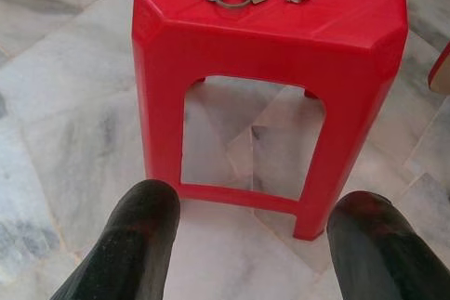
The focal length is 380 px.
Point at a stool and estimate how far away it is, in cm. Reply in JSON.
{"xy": [270, 38], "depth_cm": 34.2}
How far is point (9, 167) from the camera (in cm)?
78.0
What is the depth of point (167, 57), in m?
0.377
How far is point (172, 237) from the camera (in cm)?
10.3
